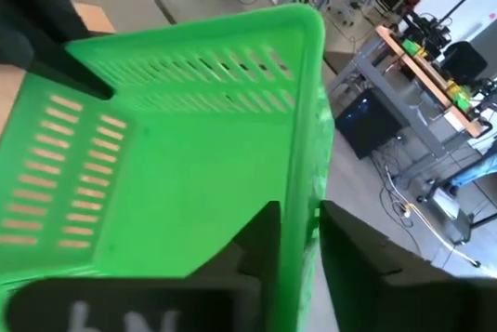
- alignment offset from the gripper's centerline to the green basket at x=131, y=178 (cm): left: 10 and down: 2
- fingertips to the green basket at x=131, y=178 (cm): 13
